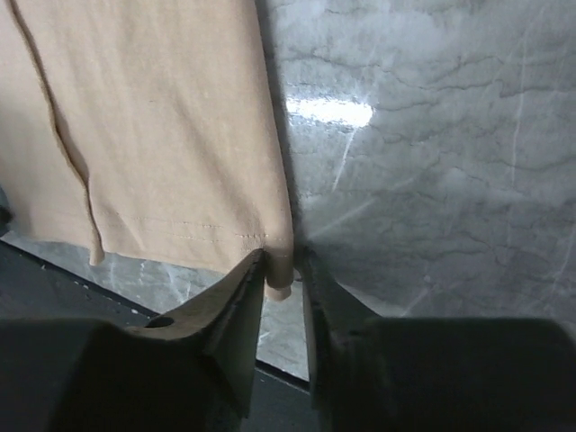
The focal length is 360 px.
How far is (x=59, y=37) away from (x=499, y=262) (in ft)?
0.67

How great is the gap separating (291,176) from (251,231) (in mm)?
33

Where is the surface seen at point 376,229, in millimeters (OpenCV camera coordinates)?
(30, 5, 129)

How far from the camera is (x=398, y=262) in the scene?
13.2cm

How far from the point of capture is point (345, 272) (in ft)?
0.48

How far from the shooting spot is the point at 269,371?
0.21 m

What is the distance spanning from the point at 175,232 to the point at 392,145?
11.9cm

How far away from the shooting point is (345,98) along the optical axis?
11.2cm

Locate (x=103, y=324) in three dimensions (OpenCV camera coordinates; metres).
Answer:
(-0.020, 0.011, 0.036)

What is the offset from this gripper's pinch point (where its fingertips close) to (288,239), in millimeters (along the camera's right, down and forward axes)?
(3, -8, -4)

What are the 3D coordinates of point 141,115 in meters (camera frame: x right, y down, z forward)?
(-0.068, -0.044, 0.156)

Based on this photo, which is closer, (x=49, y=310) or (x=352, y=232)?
(x=352, y=232)

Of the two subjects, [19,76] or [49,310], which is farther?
[49,310]

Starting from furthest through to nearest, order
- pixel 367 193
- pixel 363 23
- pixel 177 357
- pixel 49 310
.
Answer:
pixel 49 310 > pixel 367 193 > pixel 363 23 > pixel 177 357

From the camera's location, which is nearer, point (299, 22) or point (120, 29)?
point (299, 22)

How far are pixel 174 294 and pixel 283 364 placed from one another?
79mm

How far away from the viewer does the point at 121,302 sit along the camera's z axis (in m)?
0.25

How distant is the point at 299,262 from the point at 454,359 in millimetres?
122

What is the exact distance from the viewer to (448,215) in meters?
0.11

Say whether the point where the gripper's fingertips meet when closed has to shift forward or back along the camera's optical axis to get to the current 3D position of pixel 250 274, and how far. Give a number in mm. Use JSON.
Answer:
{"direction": "back", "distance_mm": 34}

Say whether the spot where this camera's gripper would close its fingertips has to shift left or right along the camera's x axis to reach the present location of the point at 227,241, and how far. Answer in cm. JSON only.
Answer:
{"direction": "left", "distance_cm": 2.6}

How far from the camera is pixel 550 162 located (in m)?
0.09

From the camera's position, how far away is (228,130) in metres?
0.14

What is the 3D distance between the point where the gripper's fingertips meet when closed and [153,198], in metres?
0.08

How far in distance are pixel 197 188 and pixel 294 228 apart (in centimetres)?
4.8

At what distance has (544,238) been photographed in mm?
104

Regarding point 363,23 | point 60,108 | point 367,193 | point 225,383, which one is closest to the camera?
point 225,383
